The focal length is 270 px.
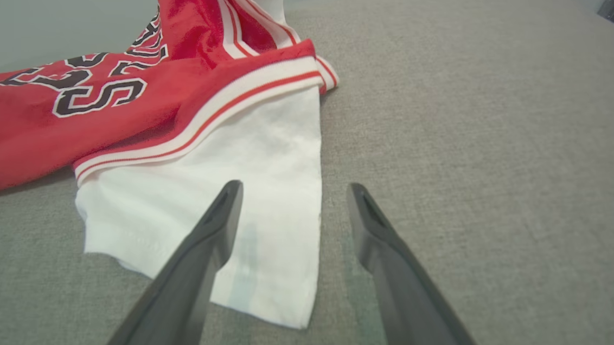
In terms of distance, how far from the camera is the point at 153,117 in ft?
0.52

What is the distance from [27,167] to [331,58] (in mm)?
227

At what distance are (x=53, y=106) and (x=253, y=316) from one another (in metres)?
0.20

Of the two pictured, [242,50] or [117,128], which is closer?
[117,128]

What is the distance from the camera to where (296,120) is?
5.63 inches

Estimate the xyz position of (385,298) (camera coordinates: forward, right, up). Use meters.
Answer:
(0.072, 0.021, -0.034)

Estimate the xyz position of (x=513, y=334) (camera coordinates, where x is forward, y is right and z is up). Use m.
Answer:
(0.099, 0.079, -0.062)

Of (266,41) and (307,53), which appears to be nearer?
(307,53)

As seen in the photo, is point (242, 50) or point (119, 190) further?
point (242, 50)

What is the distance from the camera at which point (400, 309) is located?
0.212ft

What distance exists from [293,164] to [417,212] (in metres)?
0.07

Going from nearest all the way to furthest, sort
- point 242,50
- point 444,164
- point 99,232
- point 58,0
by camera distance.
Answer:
point 99,232
point 444,164
point 242,50
point 58,0

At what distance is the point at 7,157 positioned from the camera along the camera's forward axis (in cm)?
15.8

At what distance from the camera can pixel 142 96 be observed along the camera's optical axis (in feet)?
0.57

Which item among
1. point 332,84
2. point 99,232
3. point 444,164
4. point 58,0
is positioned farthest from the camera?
point 58,0

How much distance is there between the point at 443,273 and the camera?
115 millimetres

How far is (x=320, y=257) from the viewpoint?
0.404 feet

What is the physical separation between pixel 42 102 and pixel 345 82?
0.712ft

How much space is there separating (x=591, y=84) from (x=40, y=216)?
1.183 feet

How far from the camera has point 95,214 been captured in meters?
0.13

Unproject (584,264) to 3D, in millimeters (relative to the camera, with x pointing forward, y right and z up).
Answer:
(110, 118, -39)

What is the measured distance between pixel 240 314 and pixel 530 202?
5.75 inches

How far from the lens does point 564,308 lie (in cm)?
10.2
